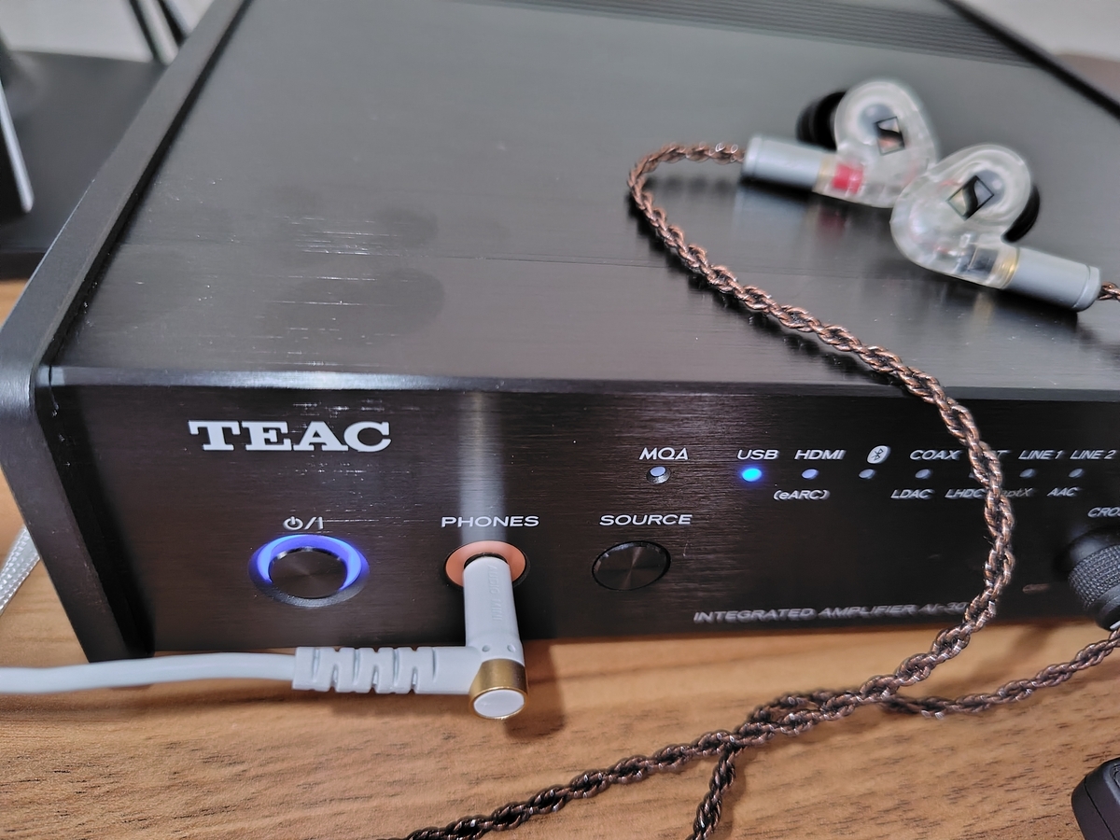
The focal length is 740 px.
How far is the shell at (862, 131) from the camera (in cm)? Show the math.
Opposite edges: (742, 174), (912, 91)
True span ~ 3.3 cm
Span in the image = sqrt((912 - 742)**2 + (174 - 91)**2) = 189 px
Distance from the camera = focal length * true span / span in the image = 740 * 3.3 / 189 = 12.9 cm
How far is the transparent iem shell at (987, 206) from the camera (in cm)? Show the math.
Opposite edges: (891, 215), (1101, 275)
True span ~ 3.4 cm
Span in the image = sqrt((1101 - 891)**2 + (275 - 215)**2) = 218 px
Distance from the camera = focal length * true span / span in the image = 740 * 3.4 / 218 = 11.5 cm
